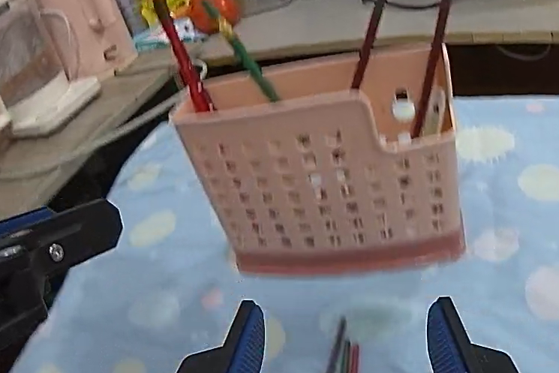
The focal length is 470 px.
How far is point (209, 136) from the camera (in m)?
0.293
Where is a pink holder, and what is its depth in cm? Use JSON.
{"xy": [314, 184], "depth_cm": 30.4}
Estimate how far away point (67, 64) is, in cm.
65.1
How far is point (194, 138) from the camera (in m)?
0.297
